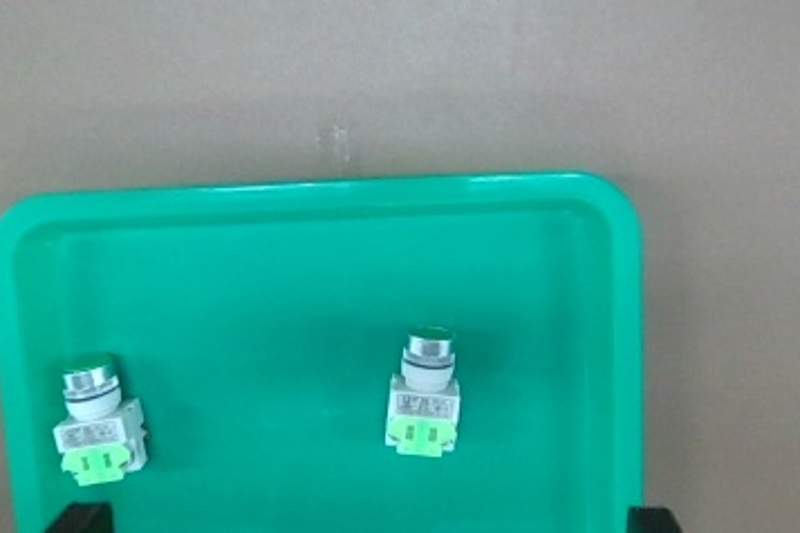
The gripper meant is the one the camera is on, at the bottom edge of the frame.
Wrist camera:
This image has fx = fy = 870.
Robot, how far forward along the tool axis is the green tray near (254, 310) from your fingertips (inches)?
about 12.0 in
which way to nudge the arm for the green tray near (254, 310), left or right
left
